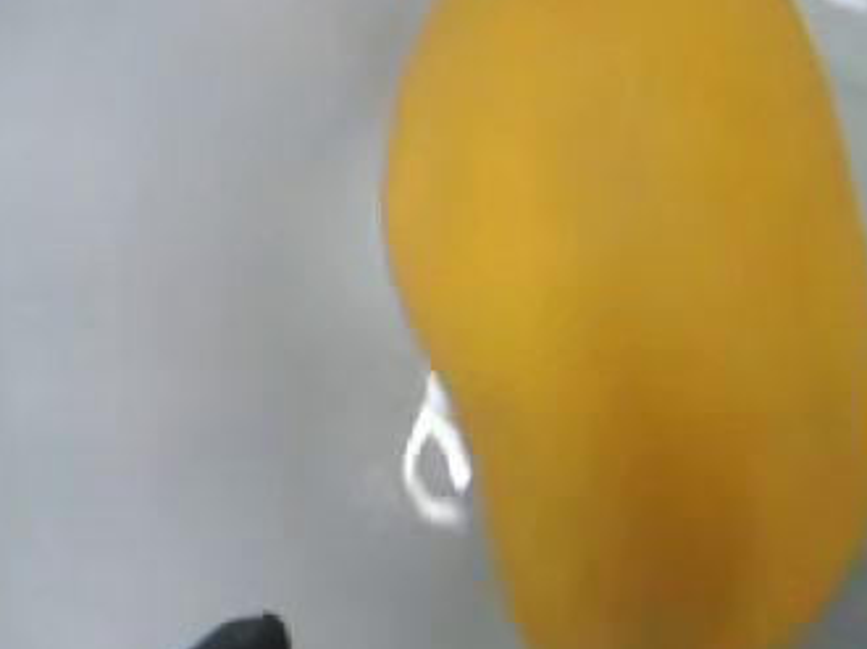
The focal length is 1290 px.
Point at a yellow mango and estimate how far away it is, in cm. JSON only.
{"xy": [626, 240], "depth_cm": 14.4}
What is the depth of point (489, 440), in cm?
15.5
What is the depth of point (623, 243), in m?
0.144
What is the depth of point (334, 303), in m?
0.193
